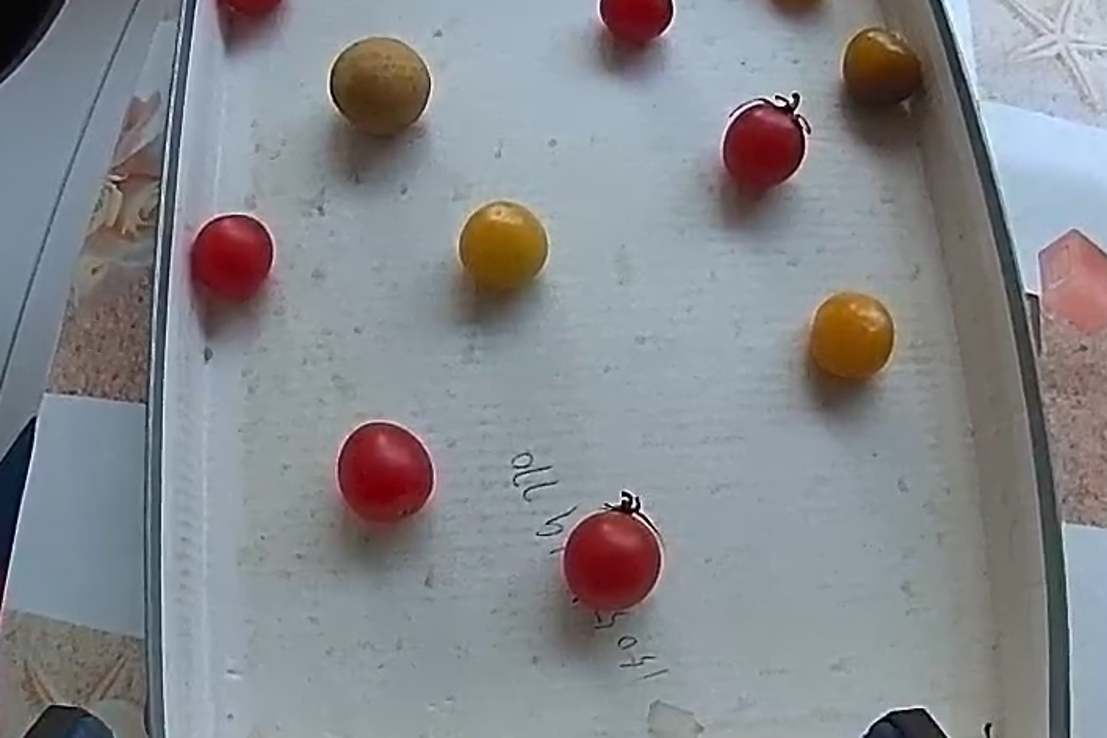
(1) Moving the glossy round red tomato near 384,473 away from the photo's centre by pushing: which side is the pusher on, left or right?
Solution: right
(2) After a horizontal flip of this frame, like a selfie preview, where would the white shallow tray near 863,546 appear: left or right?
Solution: left
